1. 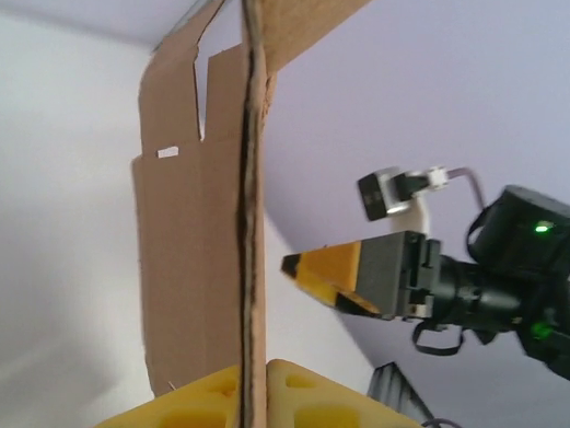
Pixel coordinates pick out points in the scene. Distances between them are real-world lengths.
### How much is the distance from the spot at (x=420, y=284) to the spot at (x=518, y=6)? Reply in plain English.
approx 0.521 meters

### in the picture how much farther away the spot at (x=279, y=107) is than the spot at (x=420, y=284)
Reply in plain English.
The spot at (x=279, y=107) is 0.439 meters farther back.

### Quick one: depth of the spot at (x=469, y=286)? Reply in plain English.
I'd say 0.365 meters.

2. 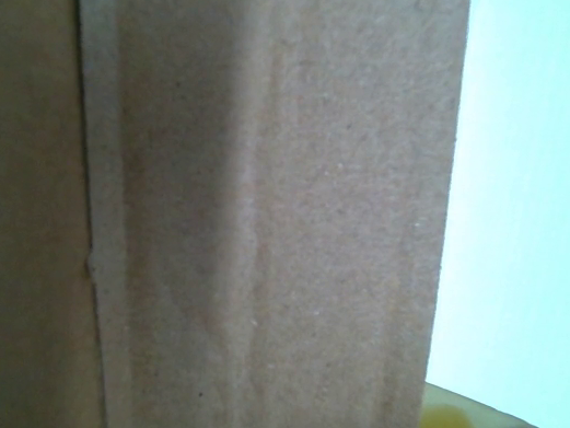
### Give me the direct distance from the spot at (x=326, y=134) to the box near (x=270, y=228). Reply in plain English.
Estimated: 0.014 meters.

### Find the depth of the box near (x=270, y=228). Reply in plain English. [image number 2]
0.056 meters or so.

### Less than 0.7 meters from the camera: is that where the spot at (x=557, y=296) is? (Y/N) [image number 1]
Y

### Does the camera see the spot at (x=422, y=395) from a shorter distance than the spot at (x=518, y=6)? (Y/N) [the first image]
N

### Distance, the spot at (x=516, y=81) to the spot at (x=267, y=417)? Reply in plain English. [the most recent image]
Around 0.176 meters, point to point.

